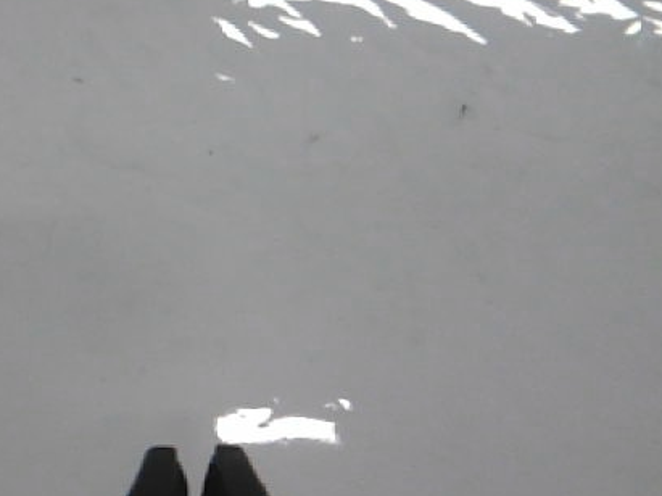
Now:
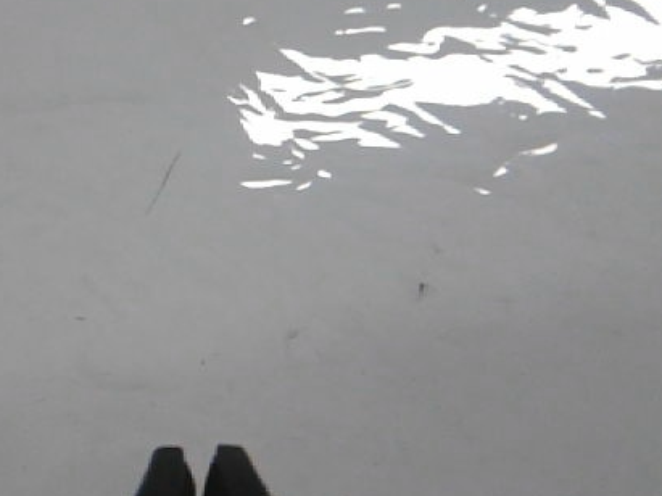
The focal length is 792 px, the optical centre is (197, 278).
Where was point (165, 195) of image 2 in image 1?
out of view
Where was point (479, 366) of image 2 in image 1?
[506, 203]
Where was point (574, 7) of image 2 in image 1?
out of view
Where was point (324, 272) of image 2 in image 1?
[360, 75]
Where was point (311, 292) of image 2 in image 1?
[342, 94]
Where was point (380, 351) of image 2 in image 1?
[405, 171]
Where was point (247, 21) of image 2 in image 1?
out of view
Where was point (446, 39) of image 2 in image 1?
out of view
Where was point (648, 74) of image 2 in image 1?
out of view
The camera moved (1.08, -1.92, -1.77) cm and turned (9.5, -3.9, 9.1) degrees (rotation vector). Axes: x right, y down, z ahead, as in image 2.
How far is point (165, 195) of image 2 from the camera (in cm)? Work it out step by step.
Same point in image 1: out of view, so can't triangulate
Depth ≈ 19.4 cm
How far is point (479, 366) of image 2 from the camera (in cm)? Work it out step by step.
Same point in image 1: (506, 203)
Lens distortion: small
With the camera's turn undone = (506, 203) rotated by (-9.5, 3.9, -9.1) degrees = (562, 280)
Shift in y = 280 − 366 = -86 px
Pixels from centre = 280 − 278 = 2 px
Depth = (focal length × move down − pixels from centre × move ahead) ÷ shift = (792 × (-1.92) − 2 × (-1.77)) ÷ (-86) = (-1520.64 − (-3.54)) ÷ (-86) = -1517.1 ÷ (-86) = 17.6 cm
